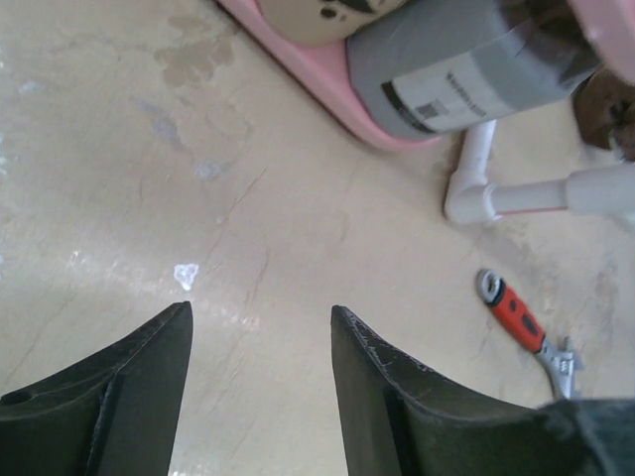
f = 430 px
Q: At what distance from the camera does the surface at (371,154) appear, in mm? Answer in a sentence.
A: Seen from the camera, the surface at (371,154) lies at a depth of 374 mm.
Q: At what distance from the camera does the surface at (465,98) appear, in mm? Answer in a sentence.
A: Seen from the camera, the surface at (465,98) lies at a depth of 278 mm.
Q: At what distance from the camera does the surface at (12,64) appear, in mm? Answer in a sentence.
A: Seen from the camera, the surface at (12,64) lies at a depth of 210 mm.
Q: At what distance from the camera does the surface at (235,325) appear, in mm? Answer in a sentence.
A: Seen from the camera, the surface at (235,325) lies at a depth of 284 mm.
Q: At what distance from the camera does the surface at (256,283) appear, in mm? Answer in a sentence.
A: Seen from the camera, the surface at (256,283) lies at a depth of 296 mm.
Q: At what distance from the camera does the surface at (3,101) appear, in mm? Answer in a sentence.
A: Seen from the camera, the surface at (3,101) lies at a depth of 207 mm.
